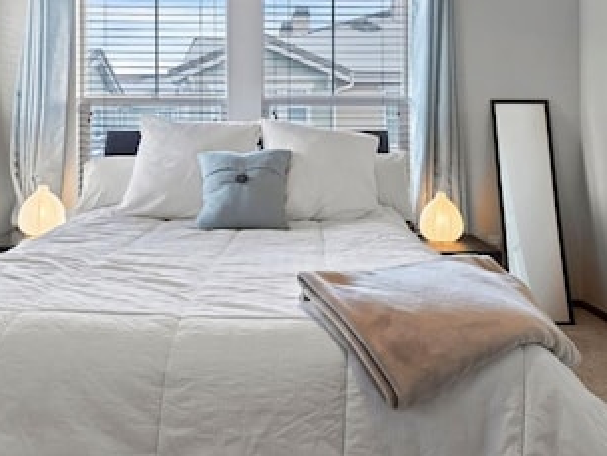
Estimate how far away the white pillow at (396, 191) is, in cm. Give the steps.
Edges: (400, 151), (406, 221)
True span ≈ 34.4 cm
Span in the image = sqrt((406 - 400)^2 + (221 - 151)^2) = 70 px
Focal length ≈ 640 px
Depth = focal length * true span / span in the image = 640 * 34.4 / 70 = 314.5 cm
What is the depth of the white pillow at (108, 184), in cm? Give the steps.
Edges: (74, 211), (135, 157)
True span ≈ 40.2 cm
Span in the image = sqrt((135 - 74)^2 + (211 - 157)^2) = 81 px
Depth = focal length * true span / span in the image = 640 * 40.2 / 81 = 317.6 cm
